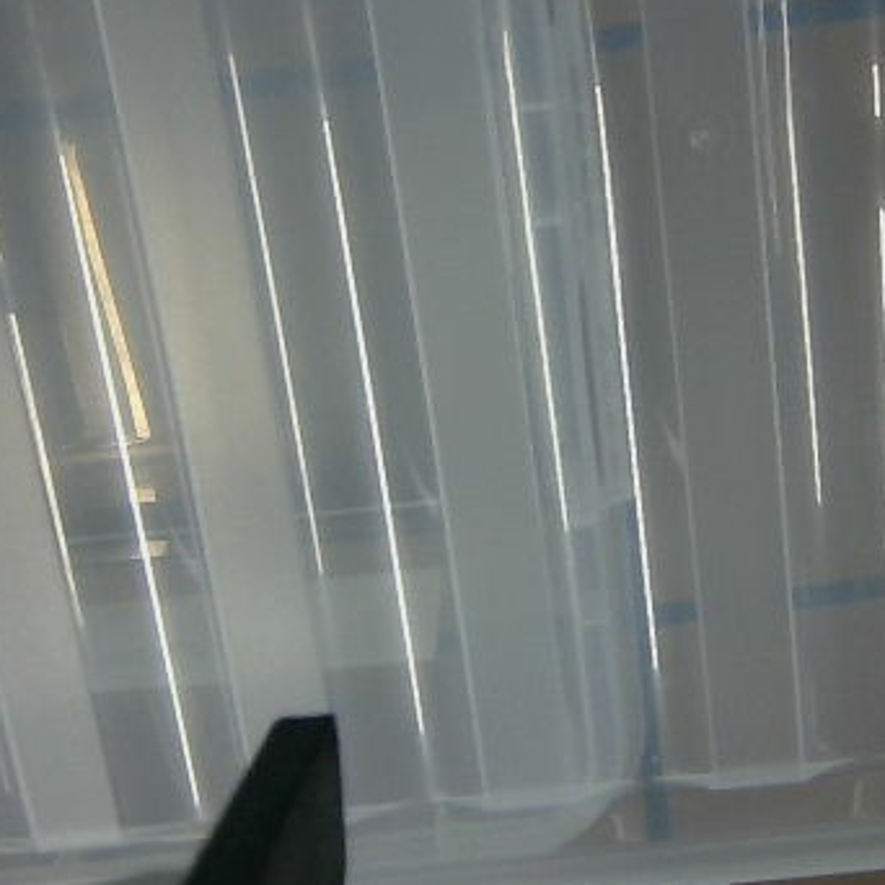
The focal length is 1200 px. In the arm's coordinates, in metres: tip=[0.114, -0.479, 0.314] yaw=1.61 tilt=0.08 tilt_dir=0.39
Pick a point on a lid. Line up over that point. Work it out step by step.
Lid: at (666, 249)
Where the gripper would land: (643, 428)
Offset right in the image ≈ 0.006 m
Offset up in the image ≈ 0.045 m
Image right, in the arm's axes = (cos(yaw), sin(yaw)) = (cos(1.61), sin(1.61)) = (-0.039, 0.999)
Image up, in the arm's axes = (-sin(yaw), cos(yaw)) = (-0.999, -0.039)
Move = offset right * image right + offset up * image up = 0.006 * (-0.039, 0.999) + 0.045 * (-0.999, -0.039) = (-0.045, 0.004) m
Goal = tip + move = (0.114, -0.479) + (-0.045, 0.004) = (0.069, -0.475) m
Distance to move = sqrt((-0.045)^2 + 0.004^2) = 0.045 m
Lined up before moving (within 0.02 m)? 0.045 >= 0.02, so no
